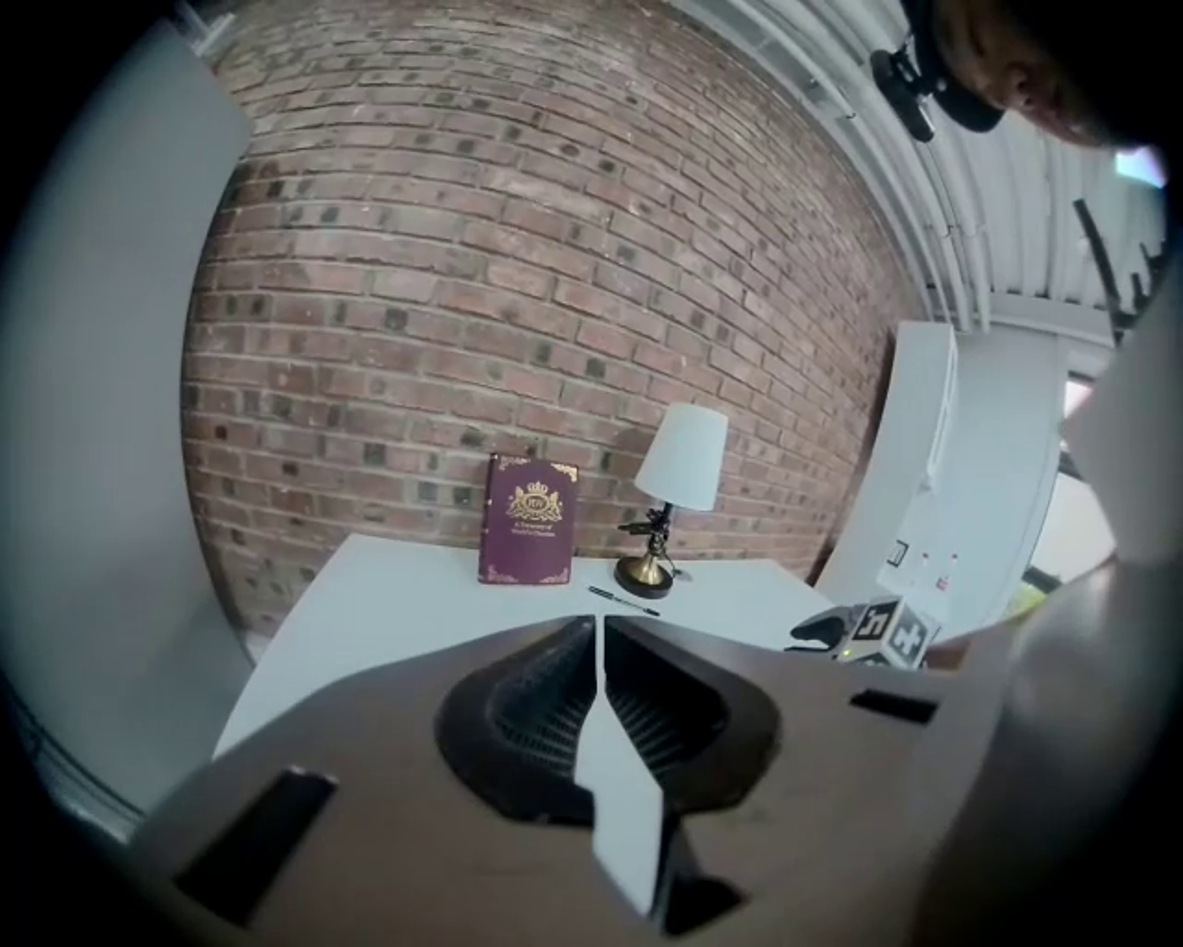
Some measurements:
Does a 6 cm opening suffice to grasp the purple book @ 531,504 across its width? no
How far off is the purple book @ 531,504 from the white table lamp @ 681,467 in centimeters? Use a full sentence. As the crow flies, the white table lamp @ 681,467 to the purple book @ 531,504 is 26.6 cm.
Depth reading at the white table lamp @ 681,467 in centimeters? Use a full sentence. From the lens, the white table lamp @ 681,467 is about 46.5 cm away.
